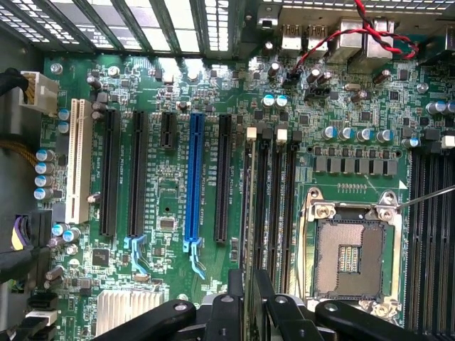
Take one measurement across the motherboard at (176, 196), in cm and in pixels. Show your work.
Real size ≈ 27.0 cm
Endpoints: (37, 196), (408, 198)
Size in pixels = √((408 - 37)² + (198 - 196)²) = 371 px
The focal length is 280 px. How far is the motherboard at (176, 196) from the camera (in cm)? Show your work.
Distance = focal length · real size / size in pixels = 280 · 27.0 / 371 = 20.4 cm
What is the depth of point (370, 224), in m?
0.204
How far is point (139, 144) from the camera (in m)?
0.197
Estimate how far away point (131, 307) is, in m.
0.199
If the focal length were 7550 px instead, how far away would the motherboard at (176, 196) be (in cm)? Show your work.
Distance = focal length · real size / size in pixels = 7550 · 27.0 / 371 = 549.5 cm
